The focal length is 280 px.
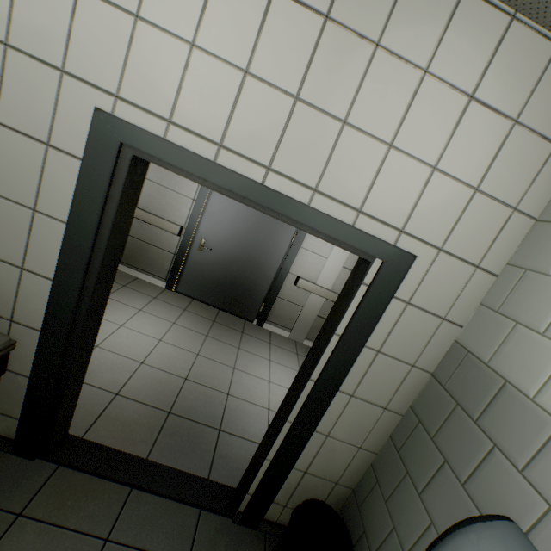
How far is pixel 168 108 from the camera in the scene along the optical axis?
129 cm

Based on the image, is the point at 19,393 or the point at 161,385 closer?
the point at 19,393

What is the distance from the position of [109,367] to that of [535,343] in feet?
10.7

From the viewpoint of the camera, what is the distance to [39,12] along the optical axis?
3.89ft

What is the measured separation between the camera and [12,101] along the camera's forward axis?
1.27 metres

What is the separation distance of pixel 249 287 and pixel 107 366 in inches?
99.3

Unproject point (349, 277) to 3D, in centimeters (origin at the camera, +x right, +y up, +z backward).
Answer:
(46, -1, -169)

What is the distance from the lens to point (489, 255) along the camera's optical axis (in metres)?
1.48

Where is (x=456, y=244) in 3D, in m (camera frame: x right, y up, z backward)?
(0.96, 0.16, -1.46)

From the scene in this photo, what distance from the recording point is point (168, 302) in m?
4.43

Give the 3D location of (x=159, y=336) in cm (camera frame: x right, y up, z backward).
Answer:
(-149, -78, -355)

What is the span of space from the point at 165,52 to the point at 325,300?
423 centimetres

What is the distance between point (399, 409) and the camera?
5.70ft

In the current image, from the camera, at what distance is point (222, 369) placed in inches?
136

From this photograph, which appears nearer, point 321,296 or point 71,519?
point 71,519

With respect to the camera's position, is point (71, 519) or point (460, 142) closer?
point (460, 142)

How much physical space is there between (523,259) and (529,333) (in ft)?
1.31

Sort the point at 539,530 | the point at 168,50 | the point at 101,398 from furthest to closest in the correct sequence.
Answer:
1. the point at 101,398
2. the point at 168,50
3. the point at 539,530

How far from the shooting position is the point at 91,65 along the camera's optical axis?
4.06ft

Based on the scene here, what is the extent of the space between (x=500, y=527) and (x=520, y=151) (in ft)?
5.25

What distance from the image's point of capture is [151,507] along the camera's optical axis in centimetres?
184

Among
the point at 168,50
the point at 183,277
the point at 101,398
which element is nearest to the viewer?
the point at 168,50

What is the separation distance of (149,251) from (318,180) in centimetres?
408
